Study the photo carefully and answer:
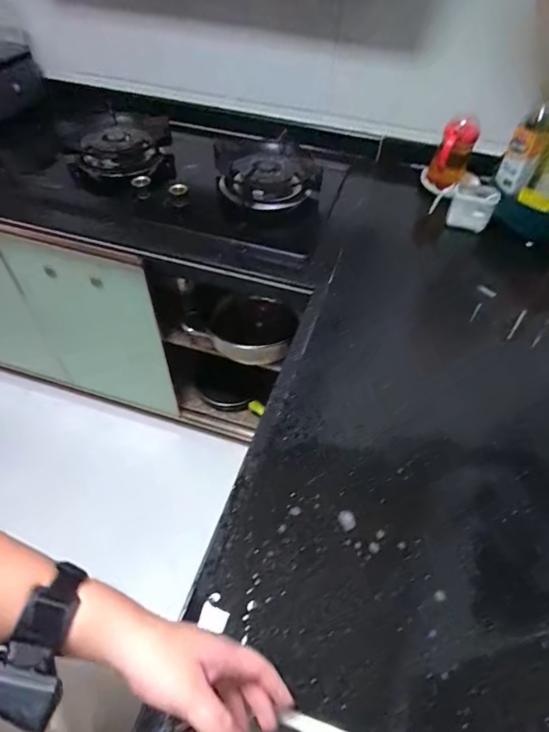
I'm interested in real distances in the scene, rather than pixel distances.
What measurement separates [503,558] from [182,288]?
1.02 m

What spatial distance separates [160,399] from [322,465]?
3.366ft

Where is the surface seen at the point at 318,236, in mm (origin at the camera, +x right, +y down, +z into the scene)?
(113, -335, 1142)

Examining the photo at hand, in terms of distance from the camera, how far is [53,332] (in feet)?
4.40

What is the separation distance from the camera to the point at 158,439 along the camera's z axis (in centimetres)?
162.1

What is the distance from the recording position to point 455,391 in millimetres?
1330

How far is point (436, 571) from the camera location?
538mm

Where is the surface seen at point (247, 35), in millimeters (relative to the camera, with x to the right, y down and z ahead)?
(-71, -876, 1186)

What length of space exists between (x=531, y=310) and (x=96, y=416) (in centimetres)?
150.1

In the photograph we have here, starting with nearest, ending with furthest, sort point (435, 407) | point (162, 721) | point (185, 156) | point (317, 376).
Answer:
point (162, 721), point (317, 376), point (185, 156), point (435, 407)

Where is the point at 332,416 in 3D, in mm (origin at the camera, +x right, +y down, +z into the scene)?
(91, 79, 682)

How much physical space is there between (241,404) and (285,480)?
3.115 ft

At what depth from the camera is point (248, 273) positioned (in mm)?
927

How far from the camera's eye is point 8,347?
1.50 meters

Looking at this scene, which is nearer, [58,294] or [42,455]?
[58,294]

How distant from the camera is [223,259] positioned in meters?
0.95

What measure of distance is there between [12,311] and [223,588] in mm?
1158

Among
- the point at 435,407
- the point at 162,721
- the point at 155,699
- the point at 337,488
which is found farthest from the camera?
the point at 435,407

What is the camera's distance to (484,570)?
542 mm

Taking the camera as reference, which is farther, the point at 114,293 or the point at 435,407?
the point at 435,407

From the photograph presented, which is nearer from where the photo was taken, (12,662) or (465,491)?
(12,662)

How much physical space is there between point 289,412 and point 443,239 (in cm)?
69.9

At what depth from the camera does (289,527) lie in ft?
1.86
